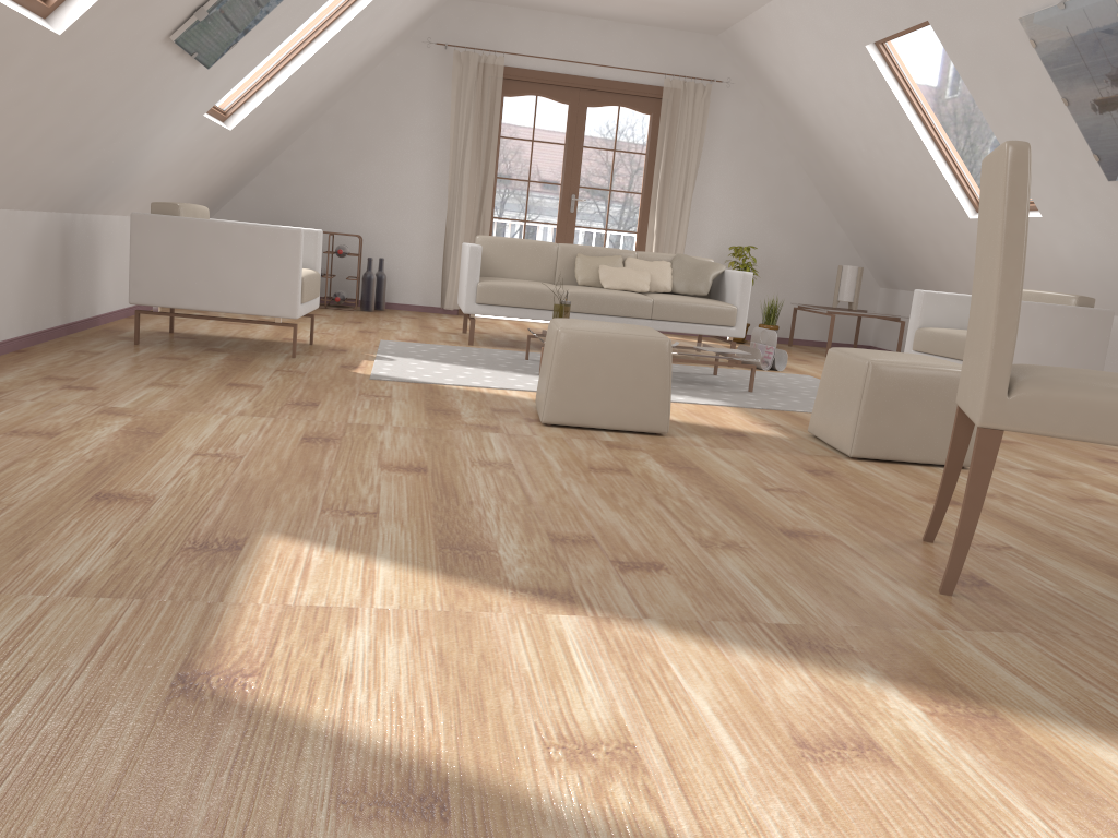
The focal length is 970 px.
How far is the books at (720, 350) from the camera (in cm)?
549.4
